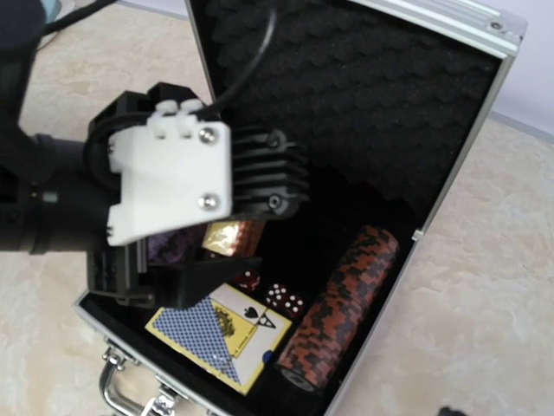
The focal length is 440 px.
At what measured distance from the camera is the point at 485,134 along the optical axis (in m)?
0.493

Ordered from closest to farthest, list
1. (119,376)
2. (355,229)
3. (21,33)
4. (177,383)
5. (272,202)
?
(21,33) < (272,202) < (177,383) < (119,376) < (355,229)

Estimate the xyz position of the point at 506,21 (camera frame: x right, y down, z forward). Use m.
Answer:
(0.116, -0.092, 0.193)

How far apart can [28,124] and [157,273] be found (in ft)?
1.206

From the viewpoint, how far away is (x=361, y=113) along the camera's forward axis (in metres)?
0.305

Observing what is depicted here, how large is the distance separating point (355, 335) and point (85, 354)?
21.1 cm

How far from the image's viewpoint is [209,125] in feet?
0.539

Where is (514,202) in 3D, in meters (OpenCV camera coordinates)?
(0.256, -0.006, 0.433)

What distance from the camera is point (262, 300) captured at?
340mm

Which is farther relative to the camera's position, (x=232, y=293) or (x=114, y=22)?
(x=114, y=22)

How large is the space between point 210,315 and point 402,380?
0.517ft

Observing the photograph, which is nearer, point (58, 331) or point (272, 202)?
point (272, 202)

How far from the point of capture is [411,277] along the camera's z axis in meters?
0.379

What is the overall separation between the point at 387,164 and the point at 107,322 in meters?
0.243

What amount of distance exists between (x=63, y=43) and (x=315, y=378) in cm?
56.5

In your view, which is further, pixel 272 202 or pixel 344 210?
pixel 344 210

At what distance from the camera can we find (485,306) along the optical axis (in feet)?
1.190

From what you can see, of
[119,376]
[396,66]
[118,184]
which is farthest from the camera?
[119,376]

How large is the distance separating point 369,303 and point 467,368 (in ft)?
0.339

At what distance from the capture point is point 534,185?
1.476ft

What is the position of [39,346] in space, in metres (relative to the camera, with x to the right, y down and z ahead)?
(-0.191, 0.112, 0.327)

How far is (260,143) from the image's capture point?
6.40 inches

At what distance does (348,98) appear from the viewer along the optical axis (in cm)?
29.8
